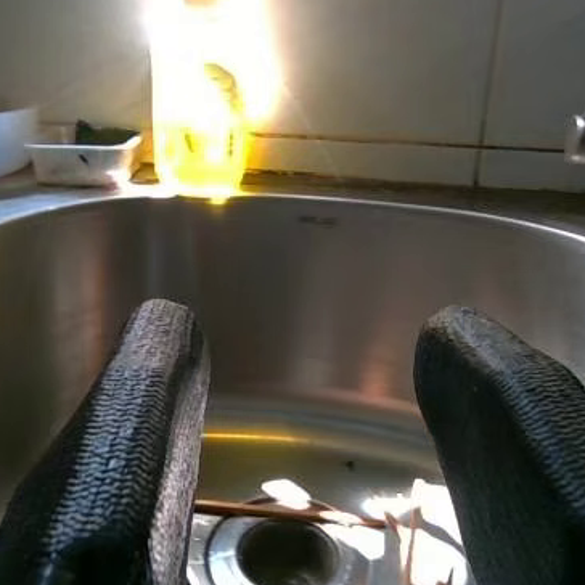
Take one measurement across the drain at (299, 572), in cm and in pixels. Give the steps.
Physical size: about 10.6 cm
Edges: (208, 567), (367, 576)
Apparent size = sqrt((367 - 208)^2 + (576 - 567)^2) = 159 px
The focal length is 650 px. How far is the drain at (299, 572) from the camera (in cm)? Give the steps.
Distance = focal length * physical size / apparent size = 650 * 10.6 / 159 = 43.3 cm
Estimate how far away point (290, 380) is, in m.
0.55
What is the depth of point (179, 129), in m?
0.50
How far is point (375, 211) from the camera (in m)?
0.49
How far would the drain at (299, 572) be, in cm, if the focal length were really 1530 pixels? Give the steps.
Distance = focal length * physical size / apparent size = 1530 * 10.6 / 159 = 102.0 cm
